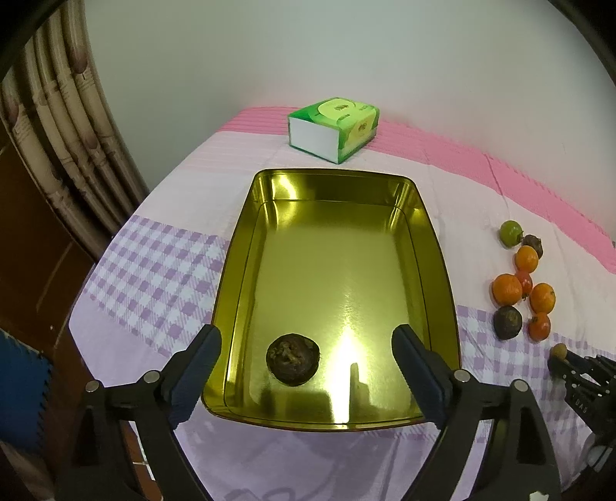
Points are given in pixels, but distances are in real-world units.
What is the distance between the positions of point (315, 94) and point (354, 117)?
0.687ft

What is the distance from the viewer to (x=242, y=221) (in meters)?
0.208

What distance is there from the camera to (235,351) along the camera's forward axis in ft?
0.608

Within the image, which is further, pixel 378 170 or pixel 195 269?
pixel 378 170

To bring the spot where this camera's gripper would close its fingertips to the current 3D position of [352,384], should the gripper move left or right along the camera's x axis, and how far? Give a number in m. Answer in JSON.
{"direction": "right", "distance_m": 0.037}

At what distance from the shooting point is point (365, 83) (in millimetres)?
376

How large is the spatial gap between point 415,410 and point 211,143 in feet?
1.645

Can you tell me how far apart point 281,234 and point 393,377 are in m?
0.180

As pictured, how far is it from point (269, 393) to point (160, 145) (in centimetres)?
89.0

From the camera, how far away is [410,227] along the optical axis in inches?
9.78

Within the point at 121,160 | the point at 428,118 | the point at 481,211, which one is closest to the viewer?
the point at 481,211

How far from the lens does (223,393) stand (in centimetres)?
16.4

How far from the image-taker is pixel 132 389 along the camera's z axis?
0.185 feet

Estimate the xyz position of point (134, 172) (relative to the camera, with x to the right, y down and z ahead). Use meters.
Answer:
(-0.780, -0.407, 0.811)

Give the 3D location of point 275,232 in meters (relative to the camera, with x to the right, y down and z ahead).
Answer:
(-0.034, -0.033, 0.256)

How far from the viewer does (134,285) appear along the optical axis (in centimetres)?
22.3

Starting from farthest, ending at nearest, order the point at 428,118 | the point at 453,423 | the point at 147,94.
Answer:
1. the point at 147,94
2. the point at 428,118
3. the point at 453,423

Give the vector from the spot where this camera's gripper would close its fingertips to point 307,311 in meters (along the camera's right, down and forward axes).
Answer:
(0.002, 0.009, 0.077)

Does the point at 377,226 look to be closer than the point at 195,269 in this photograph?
No

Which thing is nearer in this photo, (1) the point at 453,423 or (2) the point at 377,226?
(1) the point at 453,423

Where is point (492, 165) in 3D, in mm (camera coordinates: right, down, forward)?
(398, -206, 357)

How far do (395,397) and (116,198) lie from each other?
115.6 centimetres

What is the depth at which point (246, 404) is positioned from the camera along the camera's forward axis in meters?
0.162

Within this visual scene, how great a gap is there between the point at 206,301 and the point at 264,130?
34.8 cm

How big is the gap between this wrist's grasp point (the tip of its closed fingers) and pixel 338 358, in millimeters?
75

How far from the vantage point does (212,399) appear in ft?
0.465

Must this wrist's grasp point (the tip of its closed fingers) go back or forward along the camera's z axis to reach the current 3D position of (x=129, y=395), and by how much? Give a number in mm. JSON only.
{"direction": "back", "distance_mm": 77}
